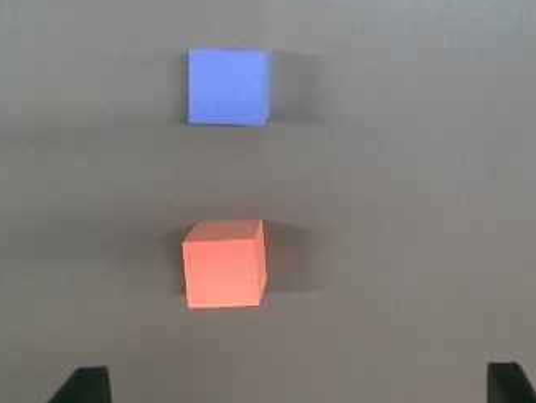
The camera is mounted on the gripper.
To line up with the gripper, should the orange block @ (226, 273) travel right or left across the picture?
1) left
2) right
2) right
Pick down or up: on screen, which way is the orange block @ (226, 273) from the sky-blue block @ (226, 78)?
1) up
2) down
2) down
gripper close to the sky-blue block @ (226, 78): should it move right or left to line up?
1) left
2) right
1) left
